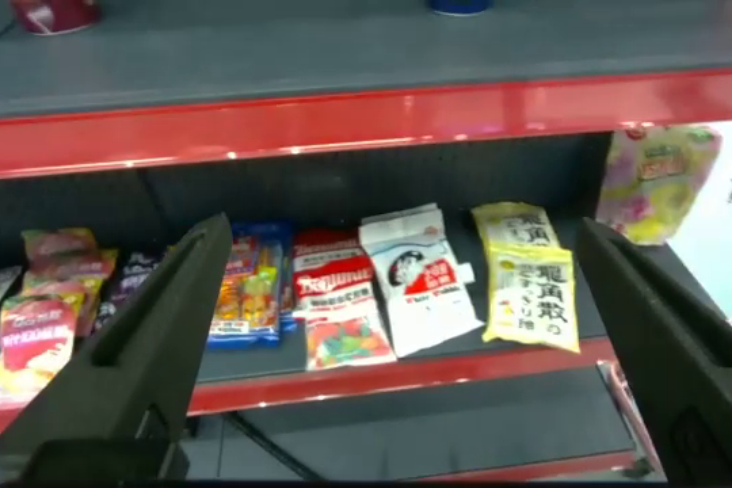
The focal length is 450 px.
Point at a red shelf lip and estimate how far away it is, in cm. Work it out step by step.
Pixel: (133, 137)
Endpoints: (370, 91), (374, 146)
Size in pixels = sqrt((374 - 370)^2 + (146 - 91)^2) = 55 px
Actual size: about 4.0 cm
Depth = focal length * actual size / size in pixels = 450 * 4.0 / 55 = 32.7 cm
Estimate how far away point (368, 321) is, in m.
0.65
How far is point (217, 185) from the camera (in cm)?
73.2
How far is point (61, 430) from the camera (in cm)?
6.5
